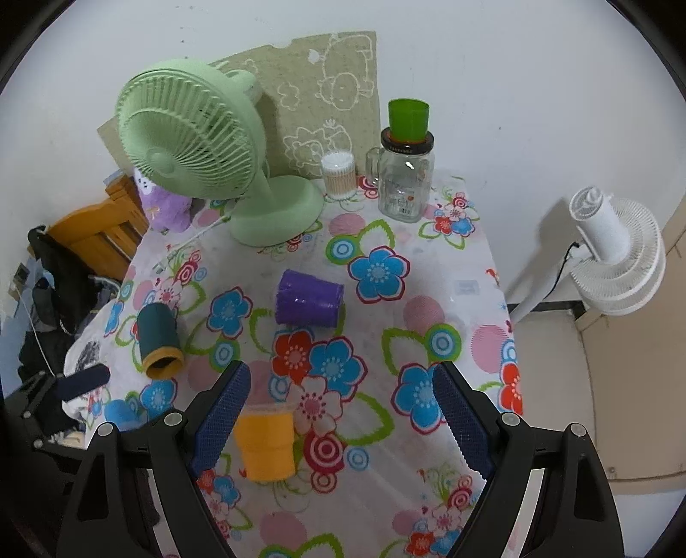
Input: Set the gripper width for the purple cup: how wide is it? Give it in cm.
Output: 7.2
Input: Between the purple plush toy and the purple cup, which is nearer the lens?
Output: purple cup
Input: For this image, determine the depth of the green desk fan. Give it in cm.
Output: 18.4
